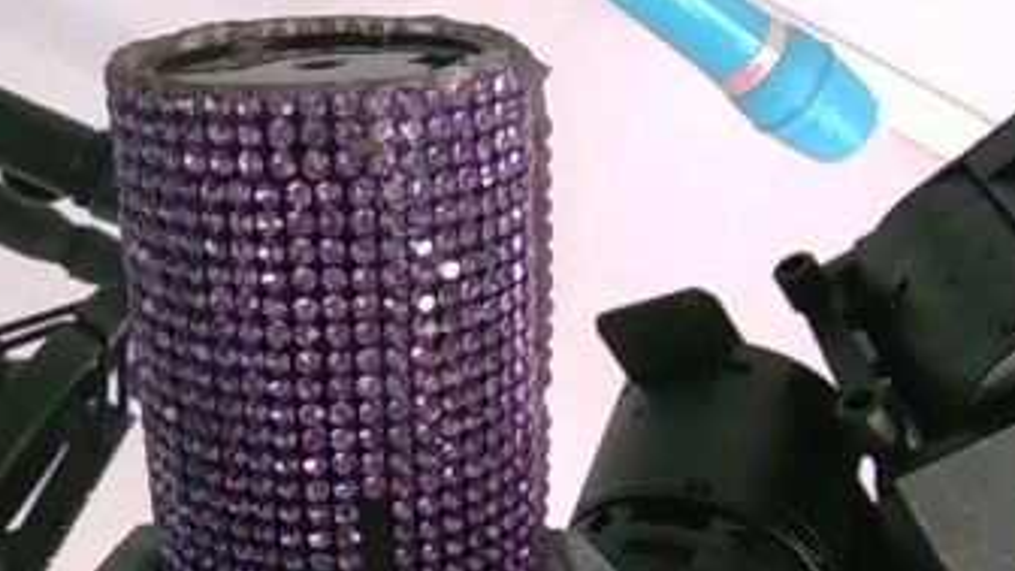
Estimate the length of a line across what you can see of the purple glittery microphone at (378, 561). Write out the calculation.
True size ≈ 3.2 cm
Opposite edges: (163, 562), (534, 561)
Size in the image = sqrt((534 - 163)^2 + (562 - 561)^2) = 371 px
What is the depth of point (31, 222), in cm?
54.6
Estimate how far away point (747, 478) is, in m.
0.261
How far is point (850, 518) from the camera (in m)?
0.277
